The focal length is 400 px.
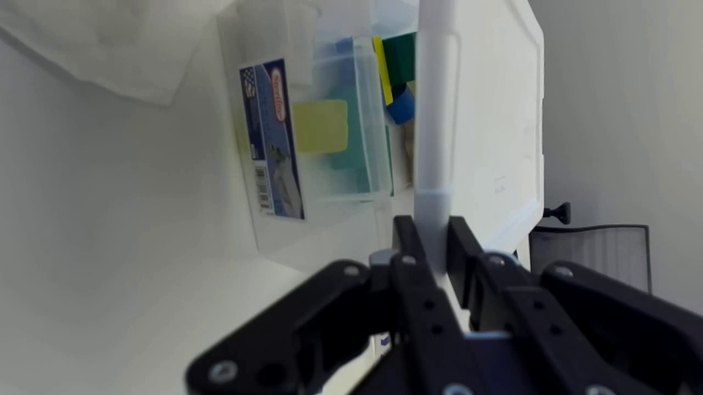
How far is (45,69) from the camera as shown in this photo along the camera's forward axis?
16.5 cm

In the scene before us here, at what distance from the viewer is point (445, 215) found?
0.158 m

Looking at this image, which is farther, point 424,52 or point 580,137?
point 580,137

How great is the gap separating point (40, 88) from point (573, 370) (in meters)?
0.205

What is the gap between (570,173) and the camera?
2.292 metres

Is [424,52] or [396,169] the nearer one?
[424,52]

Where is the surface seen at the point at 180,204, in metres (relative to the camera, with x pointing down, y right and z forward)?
(0.003, -0.092, 0.216)

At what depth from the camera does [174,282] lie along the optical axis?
0.698 ft

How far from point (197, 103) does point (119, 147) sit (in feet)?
0.166

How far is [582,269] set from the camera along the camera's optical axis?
0.121 metres

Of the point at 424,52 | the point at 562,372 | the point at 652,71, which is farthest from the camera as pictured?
the point at 652,71

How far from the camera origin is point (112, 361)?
0.187 meters

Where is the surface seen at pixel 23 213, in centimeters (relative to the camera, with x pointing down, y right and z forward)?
(0.6, -13.1, 16.0)

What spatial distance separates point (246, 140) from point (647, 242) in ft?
8.382

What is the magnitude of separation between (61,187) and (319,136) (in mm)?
119

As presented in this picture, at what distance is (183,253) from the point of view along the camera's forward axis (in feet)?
0.712

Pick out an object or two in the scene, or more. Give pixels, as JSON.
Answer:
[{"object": "lid", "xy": [488, 127]}]

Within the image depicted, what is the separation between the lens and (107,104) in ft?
0.608
